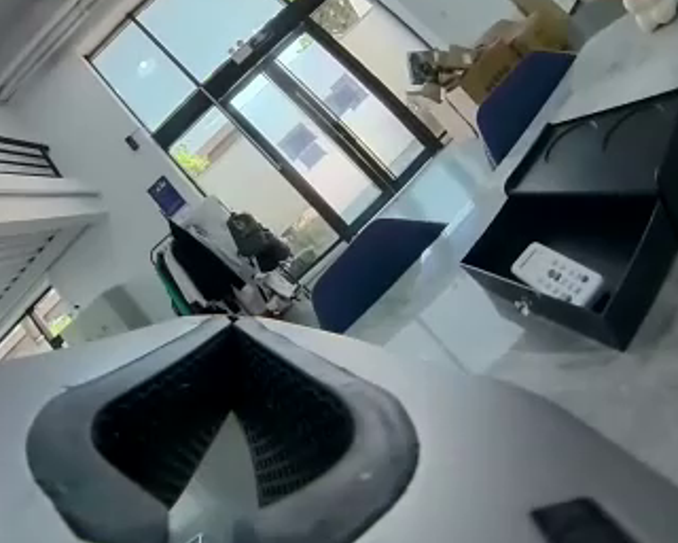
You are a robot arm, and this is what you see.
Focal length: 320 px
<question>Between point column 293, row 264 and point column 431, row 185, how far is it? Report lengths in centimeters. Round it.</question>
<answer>181cm</answer>
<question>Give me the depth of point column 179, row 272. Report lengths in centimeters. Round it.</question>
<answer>306cm</answer>
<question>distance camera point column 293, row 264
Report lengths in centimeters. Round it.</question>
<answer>392cm</answer>
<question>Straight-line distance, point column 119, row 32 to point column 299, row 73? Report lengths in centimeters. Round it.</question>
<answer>267cm</answer>
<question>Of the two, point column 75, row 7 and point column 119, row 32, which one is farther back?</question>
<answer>point column 119, row 32</answer>
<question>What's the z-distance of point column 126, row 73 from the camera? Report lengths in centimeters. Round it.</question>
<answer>298cm</answer>
